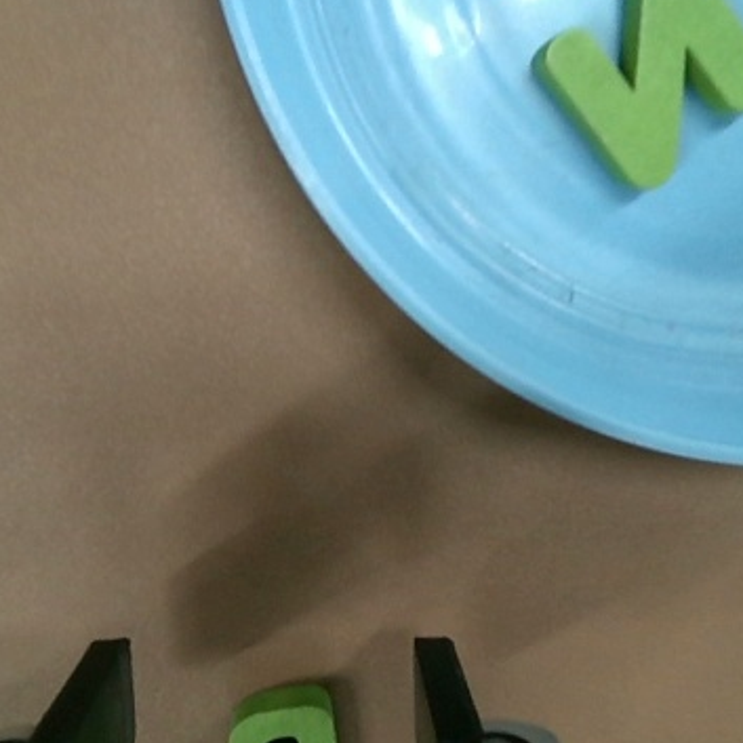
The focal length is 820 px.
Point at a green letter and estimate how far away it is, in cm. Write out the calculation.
Position in the image: (683, 28)
Opposite edges: (584, 131), (731, 11)
Apparent span = √((731 − 584)² + (131 − 11)²) = 190 px
Physical span ≈ 3.1 cm
Depth = focal length × physical span ÷ apparent span = 820 × 3.1 ÷ 190 = 13.4 cm
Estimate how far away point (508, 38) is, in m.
0.145
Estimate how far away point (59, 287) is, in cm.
15.8
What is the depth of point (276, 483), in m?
0.164
